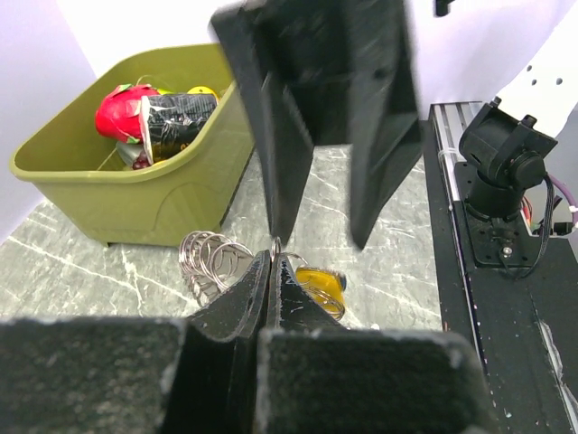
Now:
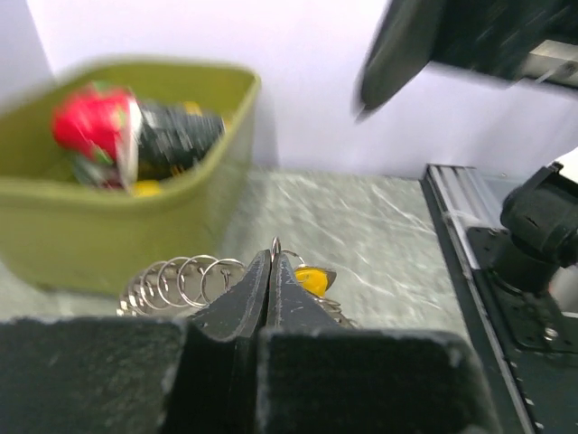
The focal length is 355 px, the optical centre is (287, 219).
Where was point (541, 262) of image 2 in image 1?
[502, 189]
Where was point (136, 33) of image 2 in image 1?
[151, 26]
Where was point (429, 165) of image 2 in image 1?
[433, 106]
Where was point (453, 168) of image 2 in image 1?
[457, 105]
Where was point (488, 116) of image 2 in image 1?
[485, 47]
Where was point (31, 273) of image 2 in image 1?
[95, 233]
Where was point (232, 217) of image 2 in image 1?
[245, 176]
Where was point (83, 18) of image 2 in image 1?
[108, 22]
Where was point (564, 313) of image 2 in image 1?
[530, 233]
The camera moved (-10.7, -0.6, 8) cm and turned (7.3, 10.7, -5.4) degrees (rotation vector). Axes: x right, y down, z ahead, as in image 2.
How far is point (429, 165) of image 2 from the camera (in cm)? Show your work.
Same point in image 1: (433, 106)
Lens distortion: small
With the camera's turn undone = (433, 106) rotated by (-7.3, -10.7, 5.4) degrees = (364, 169)
Shift in x = 364 - 429 = -65 px
Pixels from centre = 364 - 287 = 77 px
Depth = (focal length * move right - pixels from centre * move ahead) / shift = (355 * (-10.7) - 77 * 8) / (-65) = (-3798.5 - 616) / (-65) = -4414.5 / (-65) = 67.9 cm
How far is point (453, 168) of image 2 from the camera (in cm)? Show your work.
Same point in image 1: (457, 105)
Lens distortion: small
With the camera's turn undone = (457, 105) rotated by (-7.3, -10.7, 5.4) degrees = (385, 171)
Shift in x = 385 - 453 = -68 px
Pixels from centre = 385 - 287 = 98 px
Depth = (focal length * move right - pixels from centre * move ahead) / shift = (355 * (-10.7) - 98 * 8) / (-68) = (-3798.5 - 784) / (-68) = -4582.5 / (-68) = 67.4 cm
